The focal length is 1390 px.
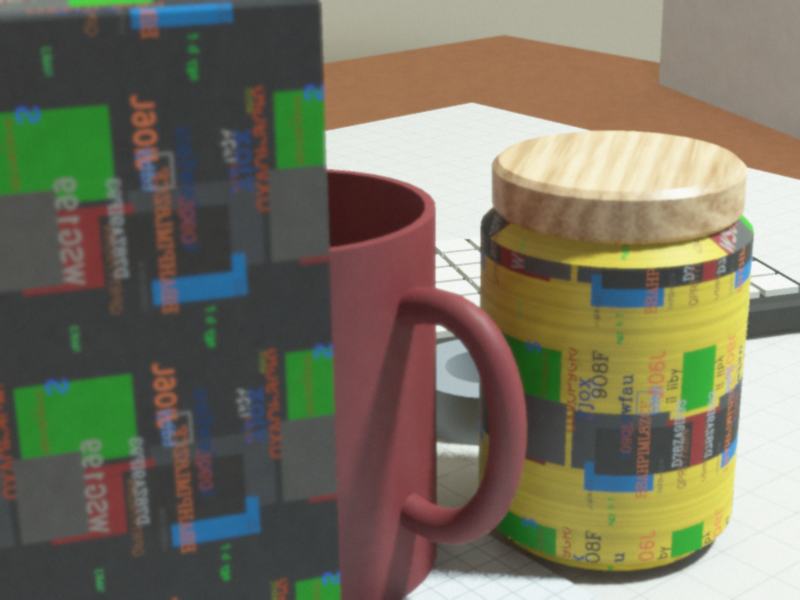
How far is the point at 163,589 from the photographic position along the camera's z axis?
288 mm

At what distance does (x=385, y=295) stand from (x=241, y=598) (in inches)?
3.95

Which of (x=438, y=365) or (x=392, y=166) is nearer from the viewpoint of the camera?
(x=438, y=365)

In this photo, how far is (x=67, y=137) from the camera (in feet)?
0.826

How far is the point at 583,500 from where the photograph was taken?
402 mm

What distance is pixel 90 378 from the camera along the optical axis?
26.8 cm

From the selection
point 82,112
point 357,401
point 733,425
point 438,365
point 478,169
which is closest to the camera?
point 82,112

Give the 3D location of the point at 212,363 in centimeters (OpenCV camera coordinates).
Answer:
(-3.7, 1.3, 27.5)

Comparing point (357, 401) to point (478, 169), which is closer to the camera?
point (357, 401)

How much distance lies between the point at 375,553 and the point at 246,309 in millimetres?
137

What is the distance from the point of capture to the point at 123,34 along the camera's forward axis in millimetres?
249

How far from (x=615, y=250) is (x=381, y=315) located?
0.067 metres

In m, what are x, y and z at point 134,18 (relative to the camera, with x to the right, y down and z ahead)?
(-0.048, -0.050, 0.248)

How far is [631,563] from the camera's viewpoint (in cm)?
40.7

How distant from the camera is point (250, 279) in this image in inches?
10.69

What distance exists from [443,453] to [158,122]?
0.849 ft

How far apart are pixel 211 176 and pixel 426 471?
162mm

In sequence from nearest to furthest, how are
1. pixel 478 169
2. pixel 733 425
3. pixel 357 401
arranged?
1. pixel 357 401
2. pixel 733 425
3. pixel 478 169

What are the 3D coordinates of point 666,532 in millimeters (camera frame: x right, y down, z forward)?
(78, 68, 406)

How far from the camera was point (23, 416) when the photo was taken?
26.7cm

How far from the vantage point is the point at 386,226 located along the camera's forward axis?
42.1cm

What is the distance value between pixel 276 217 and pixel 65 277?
1.64 inches

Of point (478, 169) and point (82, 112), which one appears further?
point (478, 169)
